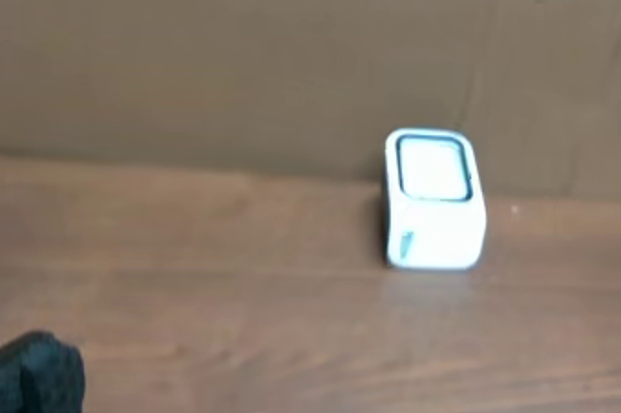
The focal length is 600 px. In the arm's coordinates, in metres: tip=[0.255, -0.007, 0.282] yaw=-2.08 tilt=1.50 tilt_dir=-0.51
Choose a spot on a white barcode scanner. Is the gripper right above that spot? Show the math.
White barcode scanner: at (435, 222)
Where the gripper would land: below the picture
Offset right in the picture ≈ 0.100 m
Offset up in the picture ≈ 0.372 m
Picture right, in the arm's axes = (cos(yaw), sin(yaw)) = (cos(-2.08), sin(-2.08)) = (-0.487, -0.873)
Picture up, in the arm's axes = (-sin(yaw), cos(yaw)) = (0.873, -0.487)
Move = offset right × picture right + offset up × picture up = 0.100 × (-0.487, -0.873) + 0.372 × (0.873, -0.487) = (0.276, -0.268) m
New position = tip + move = (0.255, -0.007) + (0.276, -0.268) = (0.531, -0.275) m
Length of the move = √(0.276² + (-0.268)²) = 0.385 m
Lined up (within 0.02 m)? 0.385 ≥ 0.02, so no
